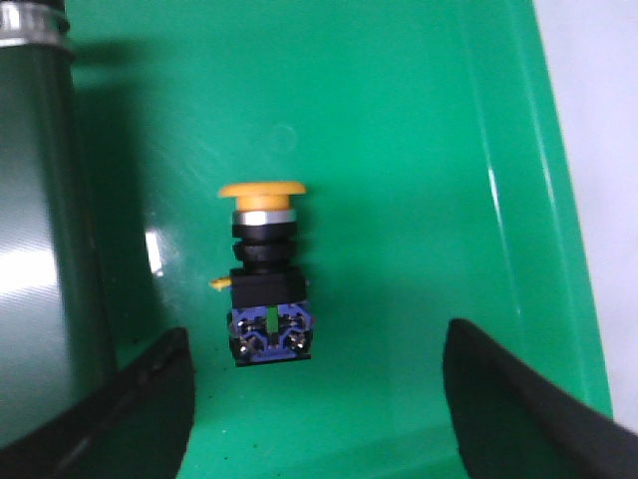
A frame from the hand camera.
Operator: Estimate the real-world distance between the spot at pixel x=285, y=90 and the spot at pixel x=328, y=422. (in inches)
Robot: 6.6 in.
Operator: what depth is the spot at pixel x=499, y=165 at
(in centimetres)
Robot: 26.2 cm.
